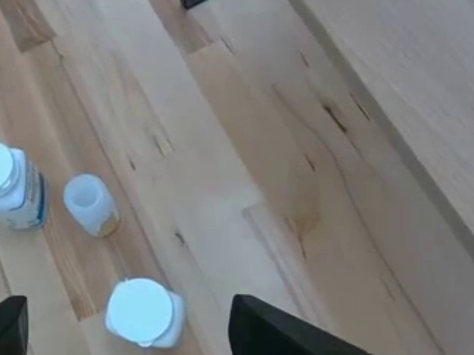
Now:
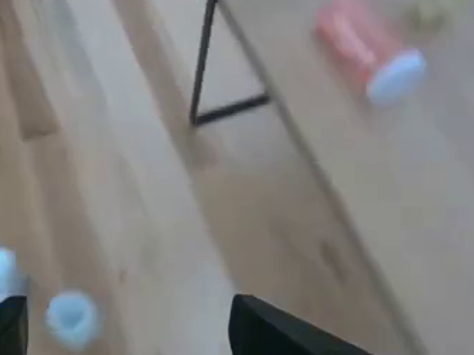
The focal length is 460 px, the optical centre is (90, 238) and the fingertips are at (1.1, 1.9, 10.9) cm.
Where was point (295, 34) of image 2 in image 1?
out of view
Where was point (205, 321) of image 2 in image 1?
[219, 196]
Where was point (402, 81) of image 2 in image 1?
out of view
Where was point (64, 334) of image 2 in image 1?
[82, 212]
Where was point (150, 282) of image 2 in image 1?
[162, 166]
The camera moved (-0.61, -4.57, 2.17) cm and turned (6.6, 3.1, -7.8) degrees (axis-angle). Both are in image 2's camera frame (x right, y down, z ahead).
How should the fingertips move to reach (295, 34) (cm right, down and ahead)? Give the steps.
Same point in image 1: out of view, so can't triangulate
Depth by eye ≈ 26.7 cm
Right of the camera ≈ 12.0 cm
Down from the camera ≈ -12.0 cm
From the fingertips = (right, down, depth) − fingertips = (12.0, -12.0, 26.7) − (1.1, 1.9, 10.9) = (10.9, -13.9, 15.8) cm
Between the fingers? no
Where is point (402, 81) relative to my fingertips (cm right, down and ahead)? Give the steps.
Same point in image 1: out of view, so can't triangulate
Depth by eye ≈ 24.6 cm
Right of the camera ≈ 16.9 cm
Down from the camera ≈ -8.5 cm
From the fingertips = (right, down, depth) − fingertips = (16.9, -8.5, 24.6) − (1.1, 1.9, 10.9) = (15.8, -10.4, 13.7) cm
Between the fingers? no
